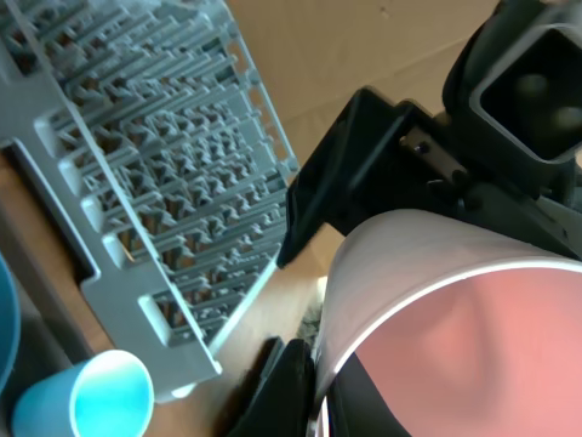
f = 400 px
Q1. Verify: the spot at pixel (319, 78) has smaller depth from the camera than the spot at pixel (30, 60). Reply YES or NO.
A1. NO

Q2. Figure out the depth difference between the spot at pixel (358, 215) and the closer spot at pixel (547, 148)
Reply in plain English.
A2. I'd say 42 mm.

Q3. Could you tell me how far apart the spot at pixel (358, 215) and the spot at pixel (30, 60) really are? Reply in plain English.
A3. Just about 342 mm.

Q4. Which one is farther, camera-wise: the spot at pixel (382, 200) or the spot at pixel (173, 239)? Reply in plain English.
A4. The spot at pixel (173, 239), by depth.

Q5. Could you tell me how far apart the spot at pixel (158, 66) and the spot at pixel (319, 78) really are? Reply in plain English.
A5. Straight line: 369 mm.

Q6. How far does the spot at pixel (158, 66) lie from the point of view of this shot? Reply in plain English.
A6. Approximately 609 mm.

